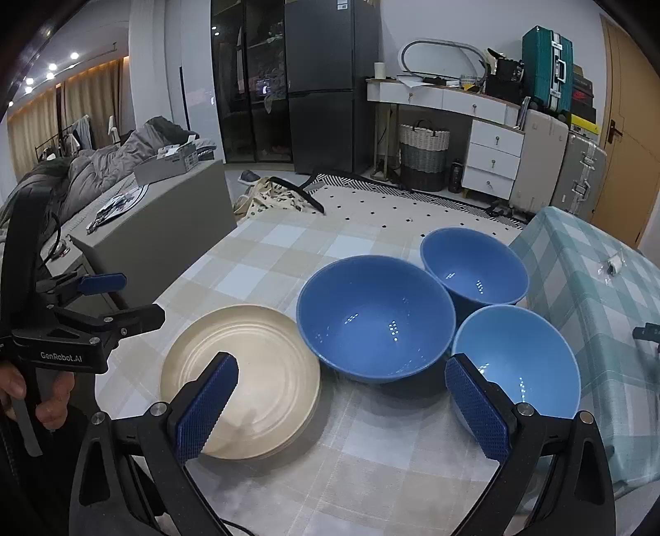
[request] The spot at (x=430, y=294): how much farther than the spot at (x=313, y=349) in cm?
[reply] Just about 6.2 cm.
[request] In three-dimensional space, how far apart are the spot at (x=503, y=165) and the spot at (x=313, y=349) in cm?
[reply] It comes to 164.2 cm.
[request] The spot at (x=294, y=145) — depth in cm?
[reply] The depth is 166.5 cm.
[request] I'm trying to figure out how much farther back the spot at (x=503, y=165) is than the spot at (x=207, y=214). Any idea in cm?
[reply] Something like 60.3 cm.
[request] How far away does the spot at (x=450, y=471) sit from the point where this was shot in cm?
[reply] Its depth is about 19.8 cm.
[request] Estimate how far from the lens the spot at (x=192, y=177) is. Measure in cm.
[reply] About 51.2 cm from the camera.
